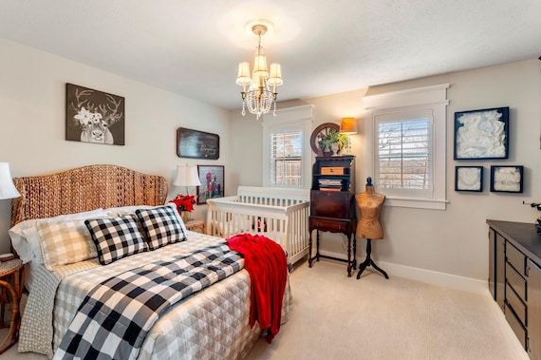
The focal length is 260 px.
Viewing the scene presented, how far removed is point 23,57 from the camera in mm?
2219

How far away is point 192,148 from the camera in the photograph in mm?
3969

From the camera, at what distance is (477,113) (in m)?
2.97

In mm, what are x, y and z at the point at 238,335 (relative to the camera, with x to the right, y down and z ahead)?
(-225, 1064, 1791)

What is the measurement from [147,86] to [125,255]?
7.35 feet

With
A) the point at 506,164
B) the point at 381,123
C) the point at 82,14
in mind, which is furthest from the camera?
the point at 381,123

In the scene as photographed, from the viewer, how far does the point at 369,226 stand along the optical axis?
3323 millimetres

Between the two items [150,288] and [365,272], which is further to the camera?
[365,272]

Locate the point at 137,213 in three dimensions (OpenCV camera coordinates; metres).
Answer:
(-1.35, 0.33, 2.54)

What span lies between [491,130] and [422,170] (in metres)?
0.76

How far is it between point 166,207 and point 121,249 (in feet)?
2.52

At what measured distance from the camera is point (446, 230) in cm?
322

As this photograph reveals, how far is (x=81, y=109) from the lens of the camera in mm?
2628

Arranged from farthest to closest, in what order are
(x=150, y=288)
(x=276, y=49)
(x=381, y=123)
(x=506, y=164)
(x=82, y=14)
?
(x=381, y=123) → (x=506, y=164) → (x=276, y=49) → (x=82, y=14) → (x=150, y=288)

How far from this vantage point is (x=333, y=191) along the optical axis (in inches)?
136

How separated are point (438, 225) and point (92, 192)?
4.00 meters

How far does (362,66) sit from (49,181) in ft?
11.1

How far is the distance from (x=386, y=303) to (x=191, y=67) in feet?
10.6

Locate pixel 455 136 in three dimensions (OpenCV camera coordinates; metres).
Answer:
(2.13, -0.51, 3.10)

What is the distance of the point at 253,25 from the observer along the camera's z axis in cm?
190

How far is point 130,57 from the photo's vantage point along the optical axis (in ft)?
8.22

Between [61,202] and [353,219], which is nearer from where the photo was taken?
[61,202]

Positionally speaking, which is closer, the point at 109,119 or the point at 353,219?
the point at 109,119
